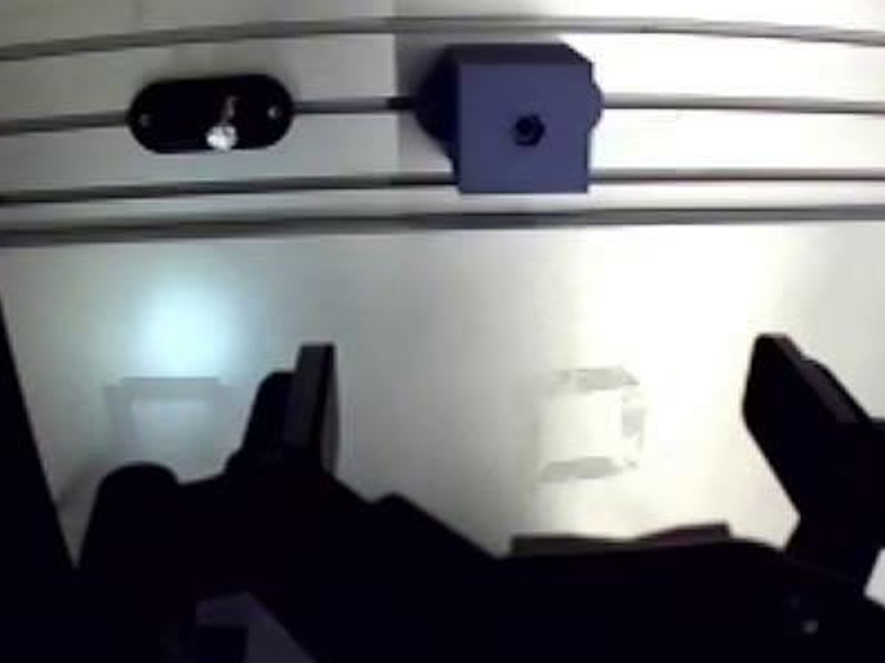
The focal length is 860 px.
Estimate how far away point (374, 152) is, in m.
0.535
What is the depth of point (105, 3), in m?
0.493
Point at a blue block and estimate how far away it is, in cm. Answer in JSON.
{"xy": [508, 94], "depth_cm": 45.3}
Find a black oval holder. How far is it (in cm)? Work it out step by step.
Location: (216, 112)
Opposite edges: (127, 118), (294, 110)
Apparent span = sqrt((294 - 127)**2 + (118 - 110)**2) = 167 px
True span ~ 10.5 cm
Depth = focal length * true span / apparent span = 860 * 10.5 / 167 = 54.1 cm
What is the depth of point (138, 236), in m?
0.546
